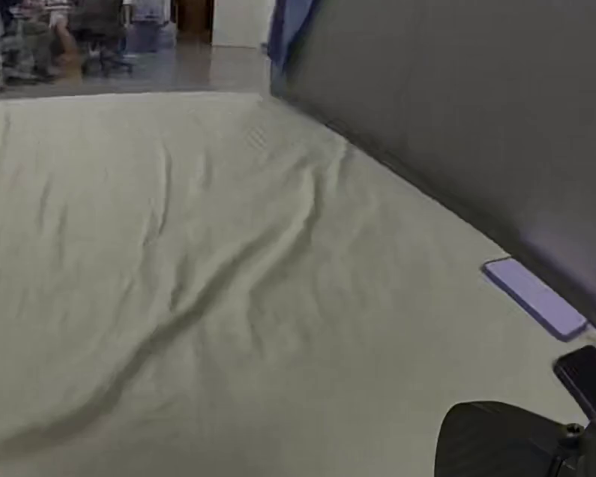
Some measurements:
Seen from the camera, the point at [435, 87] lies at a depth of seven hundred twenty millimetres.
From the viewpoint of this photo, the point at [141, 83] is three thousand seven hundred twenty millimetres away.
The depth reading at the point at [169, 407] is three hundred twenty-nine millimetres.
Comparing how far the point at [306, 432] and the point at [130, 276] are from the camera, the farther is the point at [130, 276].
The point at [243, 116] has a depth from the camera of one thousand ninety-nine millimetres.
